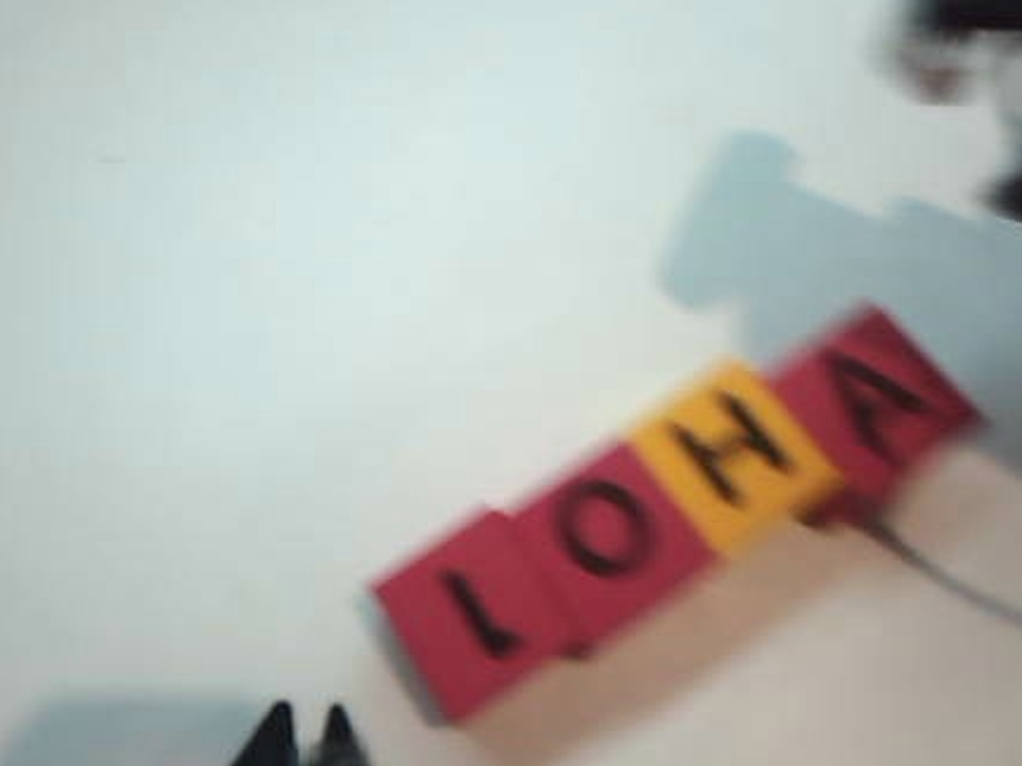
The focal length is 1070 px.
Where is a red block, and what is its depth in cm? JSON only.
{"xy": [471, 611], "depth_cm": 35.3}
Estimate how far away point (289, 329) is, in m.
0.45
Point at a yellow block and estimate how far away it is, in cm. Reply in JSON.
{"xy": [734, 457], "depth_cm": 36.2}
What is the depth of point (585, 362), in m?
0.43
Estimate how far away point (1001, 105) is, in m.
0.45
